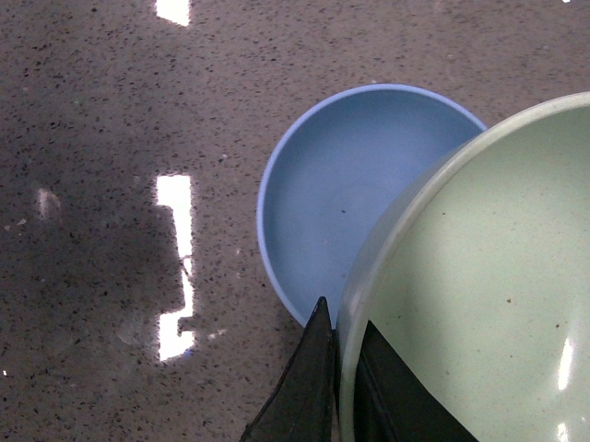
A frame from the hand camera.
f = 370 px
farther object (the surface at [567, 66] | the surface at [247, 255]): surface at [567, 66]
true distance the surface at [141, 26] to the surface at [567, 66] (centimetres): 29
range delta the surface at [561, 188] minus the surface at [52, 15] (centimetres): -9
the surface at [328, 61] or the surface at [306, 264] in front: surface at [306, 264]
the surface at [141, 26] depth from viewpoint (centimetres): 22
